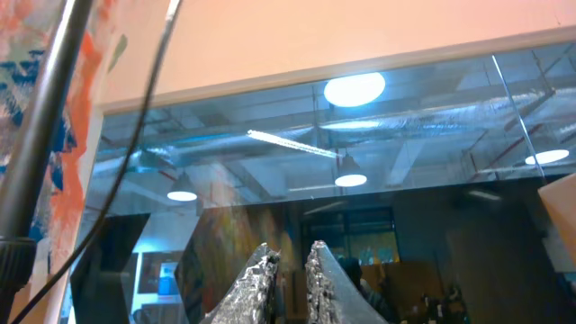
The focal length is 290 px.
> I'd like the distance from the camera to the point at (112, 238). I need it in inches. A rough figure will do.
The distance between the lens and the point at (112, 238) is 46 in.
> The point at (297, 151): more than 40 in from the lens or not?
Yes.
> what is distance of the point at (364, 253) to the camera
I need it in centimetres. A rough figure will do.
The distance from the camera to the point at (364, 253) is 95 cm.
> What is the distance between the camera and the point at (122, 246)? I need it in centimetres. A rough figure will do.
The point at (122, 246) has a depth from the camera of 115 cm.
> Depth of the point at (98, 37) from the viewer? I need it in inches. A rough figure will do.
From the lens, the point at (98, 37) is about 58 in away.
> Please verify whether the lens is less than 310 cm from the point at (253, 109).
Yes.
